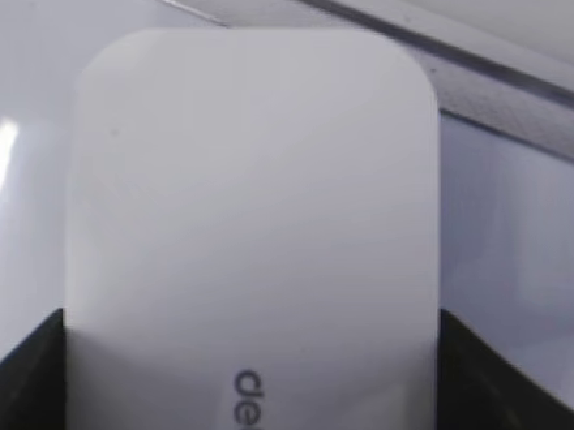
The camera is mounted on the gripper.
Of the point at 505,9 and the eraser at pixel 255,275, nearest the camera position is the eraser at pixel 255,275.
The distance from the camera to the point at 492,197 is 14 cm.
When the point at 211,226 and the point at 488,222 are compared by camera distance, the farther is the point at 488,222.
